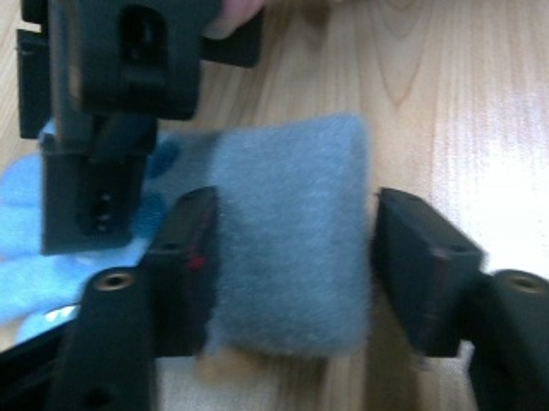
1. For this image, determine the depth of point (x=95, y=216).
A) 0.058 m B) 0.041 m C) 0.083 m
C
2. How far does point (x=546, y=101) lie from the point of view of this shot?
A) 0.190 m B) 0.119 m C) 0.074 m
B
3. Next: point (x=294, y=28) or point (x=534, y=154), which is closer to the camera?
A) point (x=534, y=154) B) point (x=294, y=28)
A
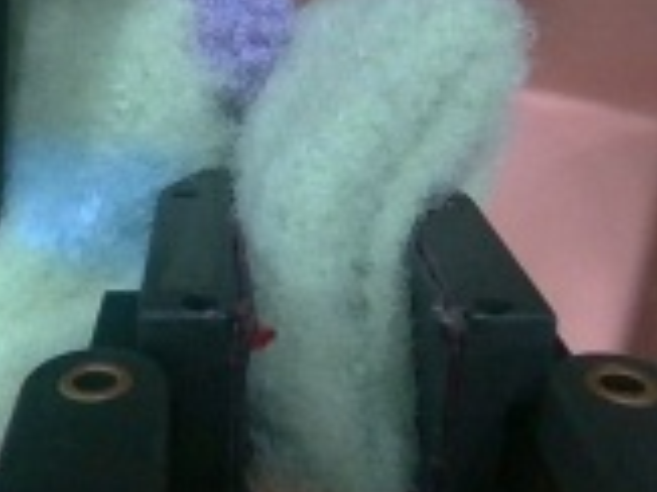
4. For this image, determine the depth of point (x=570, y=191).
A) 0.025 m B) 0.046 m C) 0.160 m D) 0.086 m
C
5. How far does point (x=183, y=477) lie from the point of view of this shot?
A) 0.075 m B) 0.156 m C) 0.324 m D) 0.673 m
A
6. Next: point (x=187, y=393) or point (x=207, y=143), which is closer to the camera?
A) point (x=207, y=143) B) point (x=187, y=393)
B
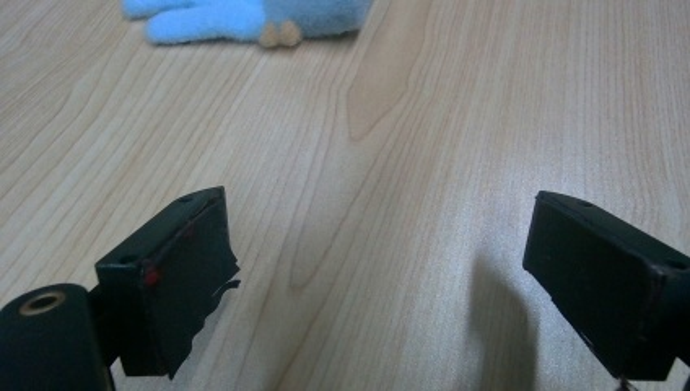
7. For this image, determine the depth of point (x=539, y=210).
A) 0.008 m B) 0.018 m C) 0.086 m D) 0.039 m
C
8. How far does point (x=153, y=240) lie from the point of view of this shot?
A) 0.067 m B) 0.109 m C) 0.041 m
A
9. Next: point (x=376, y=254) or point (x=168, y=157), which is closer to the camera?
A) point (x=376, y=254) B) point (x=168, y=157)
A
